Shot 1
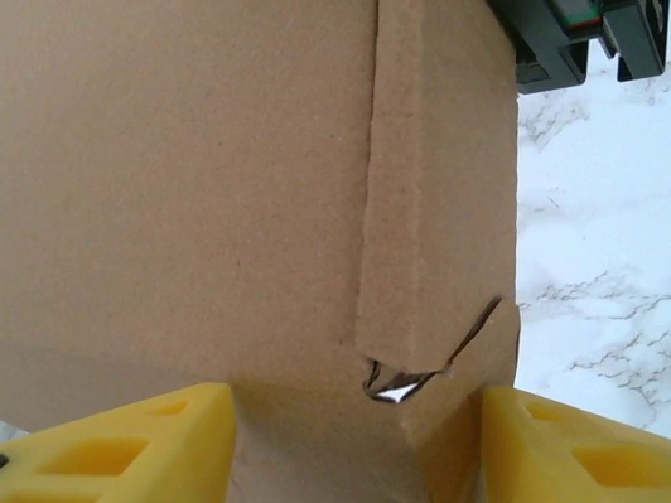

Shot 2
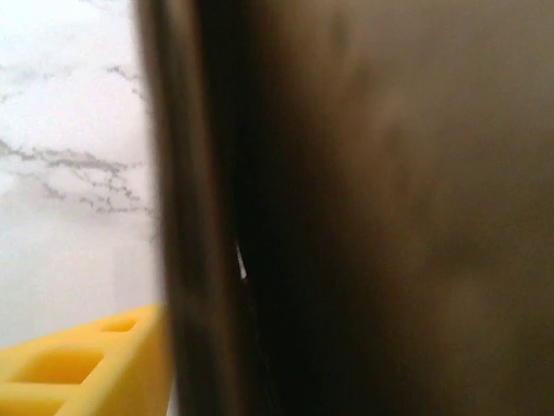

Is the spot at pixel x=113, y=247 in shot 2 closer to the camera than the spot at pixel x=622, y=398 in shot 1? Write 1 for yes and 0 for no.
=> 1
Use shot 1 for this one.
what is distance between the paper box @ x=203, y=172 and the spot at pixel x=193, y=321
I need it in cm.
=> 3.1 cm.
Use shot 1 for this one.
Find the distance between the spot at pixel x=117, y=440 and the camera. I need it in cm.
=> 7.1 cm.
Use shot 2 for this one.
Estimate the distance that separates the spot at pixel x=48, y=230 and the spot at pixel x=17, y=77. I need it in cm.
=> 8.1 cm.
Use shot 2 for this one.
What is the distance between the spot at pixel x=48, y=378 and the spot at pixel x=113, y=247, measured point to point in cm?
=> 10.6 cm.
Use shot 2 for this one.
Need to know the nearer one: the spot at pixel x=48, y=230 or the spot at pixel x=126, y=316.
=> The spot at pixel x=126, y=316.
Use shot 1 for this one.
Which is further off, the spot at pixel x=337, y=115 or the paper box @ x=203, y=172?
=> The paper box @ x=203, y=172.
